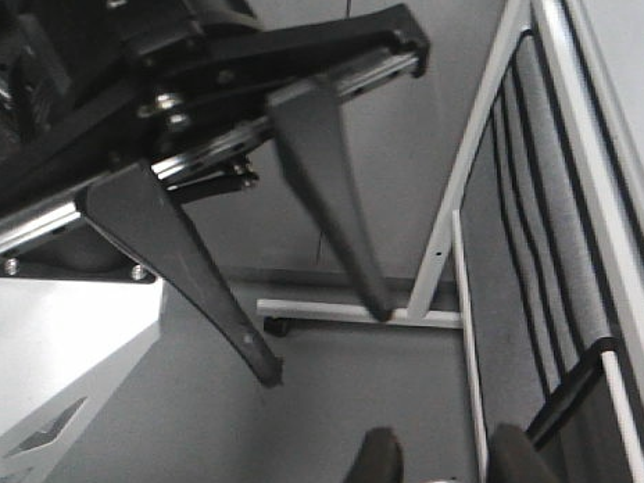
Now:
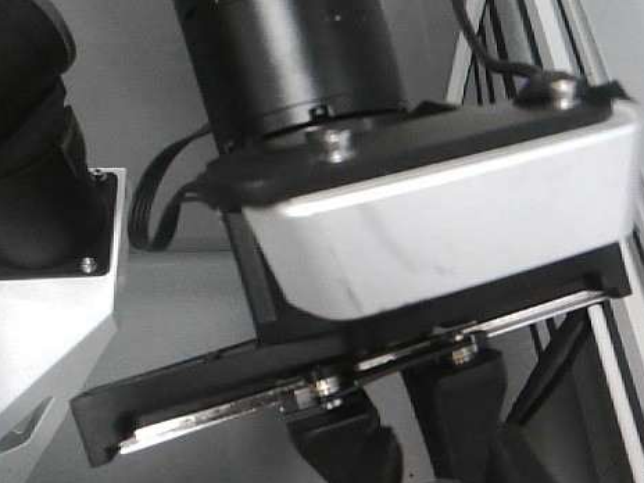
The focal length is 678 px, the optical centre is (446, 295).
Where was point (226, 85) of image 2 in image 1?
moved
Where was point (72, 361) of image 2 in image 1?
[111, 364]
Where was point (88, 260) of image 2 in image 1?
[138, 267]
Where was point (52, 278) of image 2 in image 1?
[101, 282]
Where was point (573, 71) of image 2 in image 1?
[598, 130]
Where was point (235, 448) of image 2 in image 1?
[217, 475]
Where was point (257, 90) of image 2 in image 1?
moved
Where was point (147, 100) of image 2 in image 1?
hidden
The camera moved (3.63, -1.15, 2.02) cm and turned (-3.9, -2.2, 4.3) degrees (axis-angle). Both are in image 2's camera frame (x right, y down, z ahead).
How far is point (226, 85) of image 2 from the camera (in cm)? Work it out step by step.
Match in image 1: it moved, so can't triangulate
Depth by eye ≈ 17.6 cm
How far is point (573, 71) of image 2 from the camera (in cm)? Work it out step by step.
Match in image 1: (598, 130)
Lens distortion: small
Without the rotation = (598, 130) rotated by (3.9, 2.2, -4.3) degrees = (614, 66)
Parallax in x = 614 − 573 = 41 px
Pixels from centre = 614 − 446 = 168 px
Depth = (focal length × move right − pixels from centre × move ahead) / parallax = (678 × 3.63 − 168 × 2.02) / 41 = (2461.14 − 339.36) / 41 = 2121.78 / 41 = 51.8 cm
